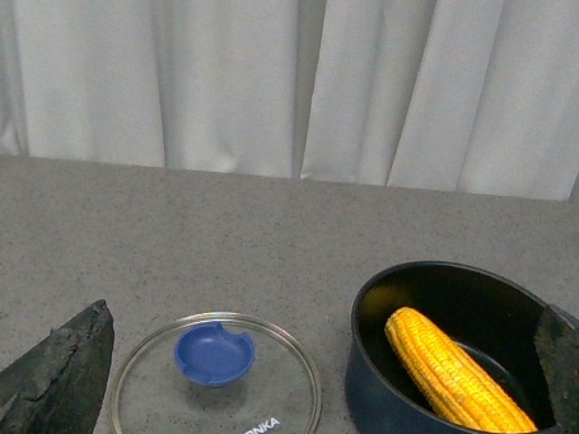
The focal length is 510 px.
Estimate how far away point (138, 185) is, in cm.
68.7
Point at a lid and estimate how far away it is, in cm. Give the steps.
Pixel: (216, 396)
Edge pixels: (111, 402), (320, 402)
Size in the image = 320 - 111 = 209 px
Real size ≈ 16.6 cm
Depth = focal length * real size / size in the image = 510 * 16.6 / 209 = 40.5 cm
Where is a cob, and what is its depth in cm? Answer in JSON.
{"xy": [462, 393], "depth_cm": 35.8}
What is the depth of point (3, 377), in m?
0.07
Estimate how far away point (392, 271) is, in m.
0.42
